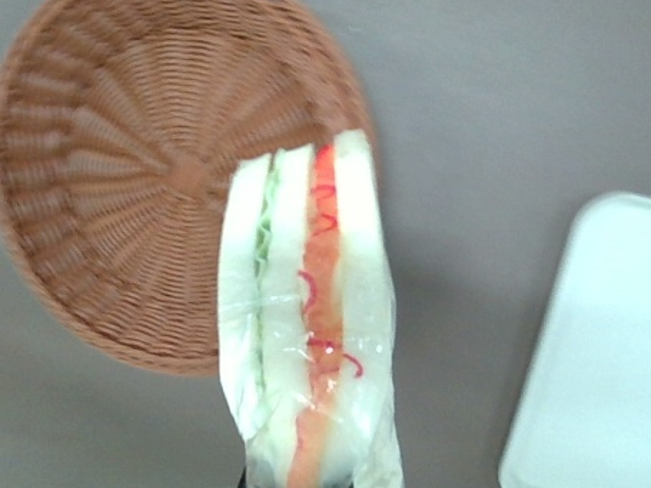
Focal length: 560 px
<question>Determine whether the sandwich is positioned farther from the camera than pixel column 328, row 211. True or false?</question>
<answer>false</answer>
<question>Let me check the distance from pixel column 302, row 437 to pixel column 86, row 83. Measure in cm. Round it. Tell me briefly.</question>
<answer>Roughly 40 cm in a straight line.</answer>
